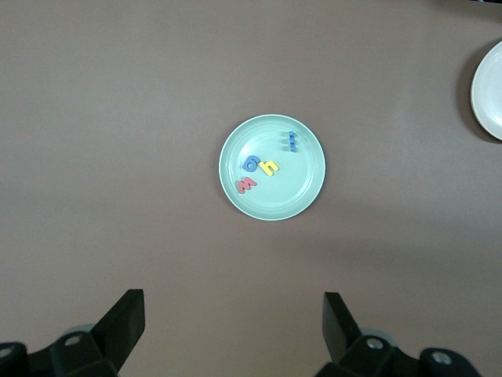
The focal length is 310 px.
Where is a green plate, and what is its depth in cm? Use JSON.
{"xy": [308, 197], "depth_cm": 58.2}
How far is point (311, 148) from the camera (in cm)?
57.9
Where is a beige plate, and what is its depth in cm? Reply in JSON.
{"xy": [489, 89], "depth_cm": 56.6}
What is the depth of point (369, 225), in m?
0.608
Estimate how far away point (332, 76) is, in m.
0.578
